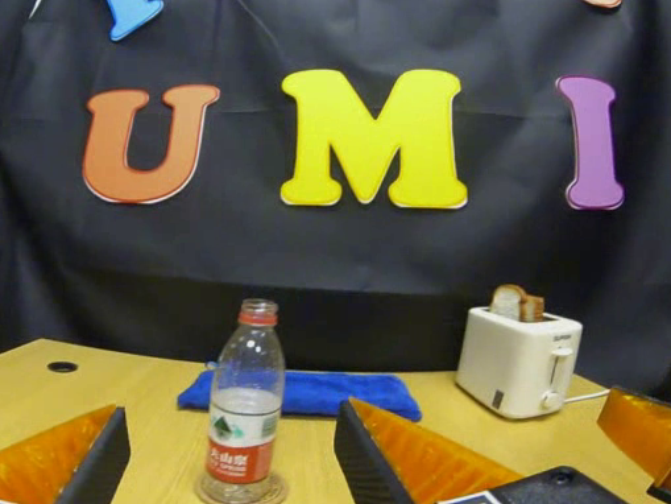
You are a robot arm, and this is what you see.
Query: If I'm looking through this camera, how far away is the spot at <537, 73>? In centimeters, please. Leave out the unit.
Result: 74.2
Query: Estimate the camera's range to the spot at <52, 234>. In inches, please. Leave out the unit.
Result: 27.9
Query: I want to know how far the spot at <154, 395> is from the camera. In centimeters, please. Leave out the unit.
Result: 52.8
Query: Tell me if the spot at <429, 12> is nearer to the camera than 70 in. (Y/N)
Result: Y
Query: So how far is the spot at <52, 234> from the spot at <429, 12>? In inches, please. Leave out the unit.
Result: 37.8
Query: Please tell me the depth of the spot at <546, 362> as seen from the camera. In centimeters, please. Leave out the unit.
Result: 50.3
